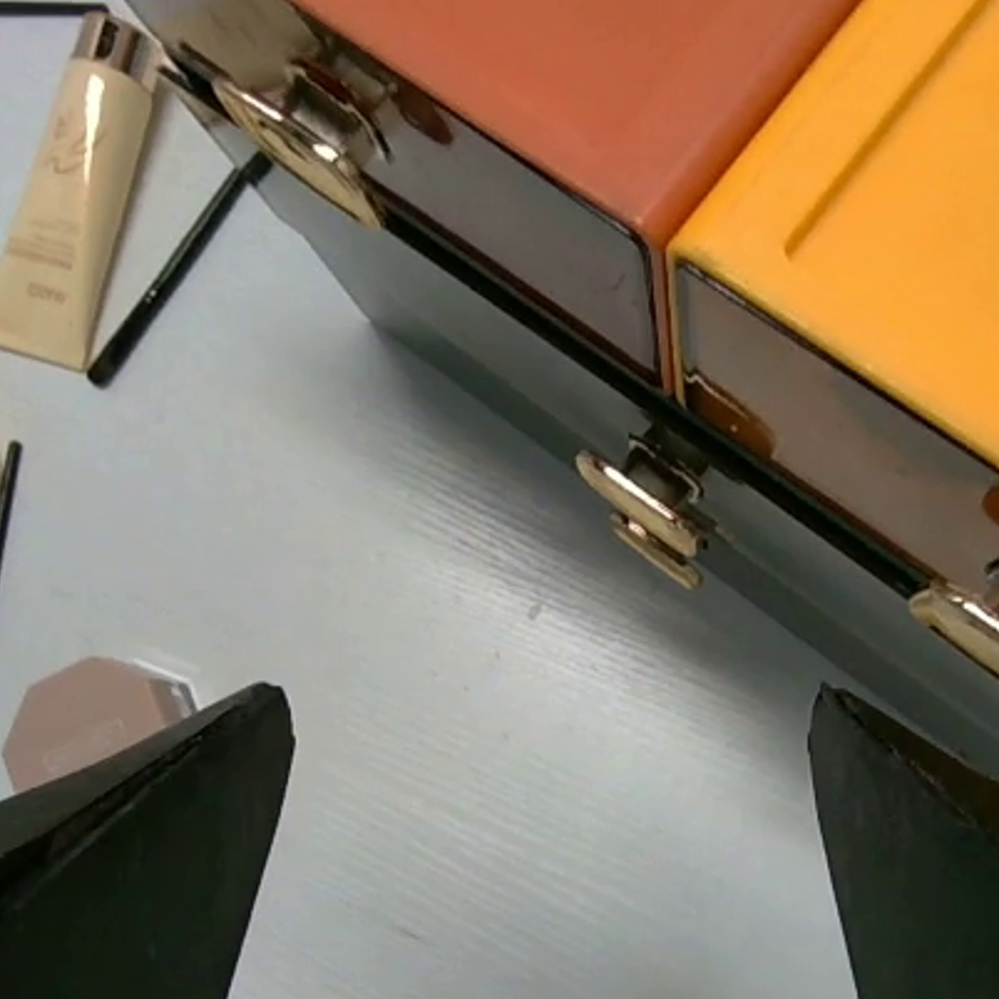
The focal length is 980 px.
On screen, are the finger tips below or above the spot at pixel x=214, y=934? above
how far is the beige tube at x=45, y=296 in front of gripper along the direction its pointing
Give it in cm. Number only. 27.6
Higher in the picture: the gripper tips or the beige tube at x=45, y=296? the beige tube at x=45, y=296
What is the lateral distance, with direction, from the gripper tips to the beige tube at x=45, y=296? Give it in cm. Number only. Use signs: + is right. -22.6
